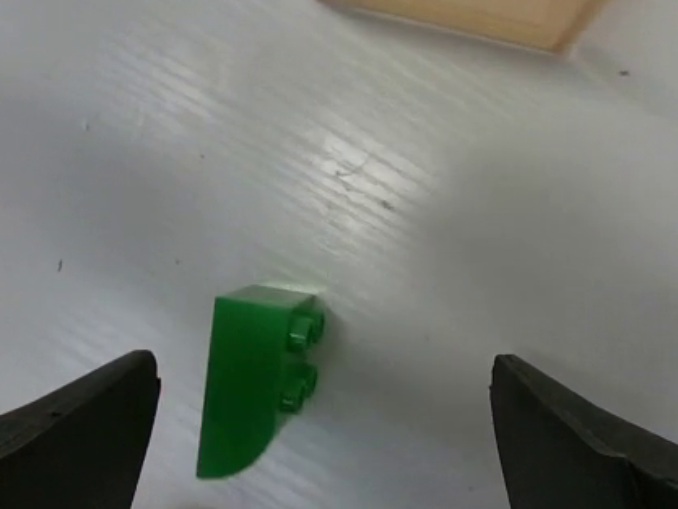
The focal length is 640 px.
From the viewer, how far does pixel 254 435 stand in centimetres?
15.5

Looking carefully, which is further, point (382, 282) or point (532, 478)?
point (382, 282)

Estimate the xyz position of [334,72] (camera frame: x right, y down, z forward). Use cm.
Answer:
(-0.1, -5.0, 17.9)

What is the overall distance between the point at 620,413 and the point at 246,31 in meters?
0.148

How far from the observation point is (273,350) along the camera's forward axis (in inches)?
6.04

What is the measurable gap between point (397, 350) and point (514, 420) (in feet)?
0.197

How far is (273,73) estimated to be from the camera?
182 mm

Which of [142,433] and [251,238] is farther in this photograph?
[251,238]

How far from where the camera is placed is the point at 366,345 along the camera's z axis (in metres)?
0.181

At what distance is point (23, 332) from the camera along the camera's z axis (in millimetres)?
199

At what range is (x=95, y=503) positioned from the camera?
111mm

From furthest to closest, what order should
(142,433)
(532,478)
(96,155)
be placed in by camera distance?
(96,155)
(142,433)
(532,478)

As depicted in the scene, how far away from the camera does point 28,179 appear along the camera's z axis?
0.196m

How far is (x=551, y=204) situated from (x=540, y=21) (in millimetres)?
48

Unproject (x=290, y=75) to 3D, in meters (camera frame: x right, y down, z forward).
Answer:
(-0.014, -0.050, 0.181)

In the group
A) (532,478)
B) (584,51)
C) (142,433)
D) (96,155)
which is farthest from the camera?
(96,155)

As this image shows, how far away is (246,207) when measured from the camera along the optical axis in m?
0.185

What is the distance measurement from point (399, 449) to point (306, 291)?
0.173 feet

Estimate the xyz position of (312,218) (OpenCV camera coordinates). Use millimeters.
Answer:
(-7, -10, 182)

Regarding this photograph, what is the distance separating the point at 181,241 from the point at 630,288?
126mm

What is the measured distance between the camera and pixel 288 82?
181 millimetres

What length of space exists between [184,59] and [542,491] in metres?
0.148

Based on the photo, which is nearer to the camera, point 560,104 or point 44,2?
point 560,104
